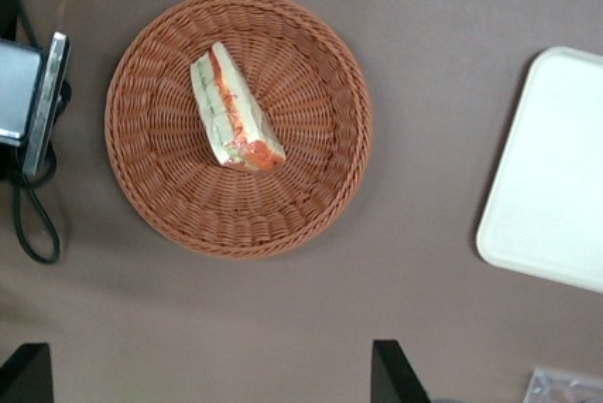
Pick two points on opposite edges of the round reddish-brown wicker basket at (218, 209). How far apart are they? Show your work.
True size ≈ 28.9 cm
Edge pixels: (106, 125), (370, 125)
Apparent size = 370 - 106 = 264 px
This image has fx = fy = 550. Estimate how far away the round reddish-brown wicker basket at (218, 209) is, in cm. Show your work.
Distance = focal length × true size / apparent size = 550 × 28.9 / 264 = 60.2 cm
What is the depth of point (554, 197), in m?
0.657
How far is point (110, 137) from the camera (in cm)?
60.5
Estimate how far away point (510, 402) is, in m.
0.708
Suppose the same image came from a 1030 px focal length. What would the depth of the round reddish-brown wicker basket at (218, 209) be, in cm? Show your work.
Distance = focal length × true size / apparent size = 1030 × 28.9 / 264 = 112.8 cm
